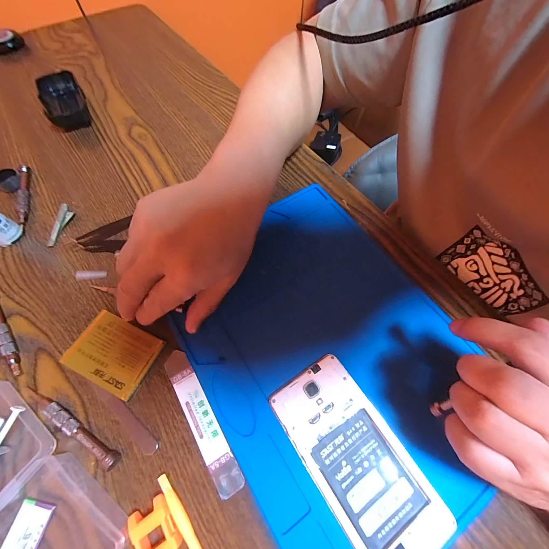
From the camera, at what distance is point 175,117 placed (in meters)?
0.379

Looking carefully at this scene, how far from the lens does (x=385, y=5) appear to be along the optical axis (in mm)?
228

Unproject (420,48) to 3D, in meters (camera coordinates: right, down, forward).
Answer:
(0.125, -0.193, 0.216)

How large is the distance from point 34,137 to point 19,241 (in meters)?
0.181

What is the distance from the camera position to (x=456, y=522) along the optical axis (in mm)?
175

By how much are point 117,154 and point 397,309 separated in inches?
15.90

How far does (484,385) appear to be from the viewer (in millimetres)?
139

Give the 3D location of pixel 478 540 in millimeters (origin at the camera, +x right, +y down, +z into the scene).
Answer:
(146, 191, 174)

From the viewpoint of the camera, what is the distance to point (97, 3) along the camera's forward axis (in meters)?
0.536

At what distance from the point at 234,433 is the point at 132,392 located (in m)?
0.095

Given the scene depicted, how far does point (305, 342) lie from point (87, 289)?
0.226m

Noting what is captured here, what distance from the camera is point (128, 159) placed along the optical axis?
345 mm

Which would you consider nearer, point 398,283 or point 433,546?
point 433,546

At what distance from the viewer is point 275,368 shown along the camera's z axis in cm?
22.4

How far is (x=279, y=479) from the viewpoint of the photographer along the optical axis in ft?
0.615

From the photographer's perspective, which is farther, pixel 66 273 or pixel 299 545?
pixel 66 273

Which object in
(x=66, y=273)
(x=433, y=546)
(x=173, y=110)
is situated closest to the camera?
(x=433, y=546)

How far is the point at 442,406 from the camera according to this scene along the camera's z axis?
199 millimetres

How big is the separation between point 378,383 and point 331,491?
8.9 cm

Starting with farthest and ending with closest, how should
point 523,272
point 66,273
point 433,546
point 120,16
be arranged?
point 120,16, point 66,273, point 523,272, point 433,546

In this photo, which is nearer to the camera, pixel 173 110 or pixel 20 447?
pixel 20 447

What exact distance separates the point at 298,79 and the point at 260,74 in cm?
4.1

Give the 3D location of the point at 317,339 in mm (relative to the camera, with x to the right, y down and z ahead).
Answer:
(41, 62, 235)
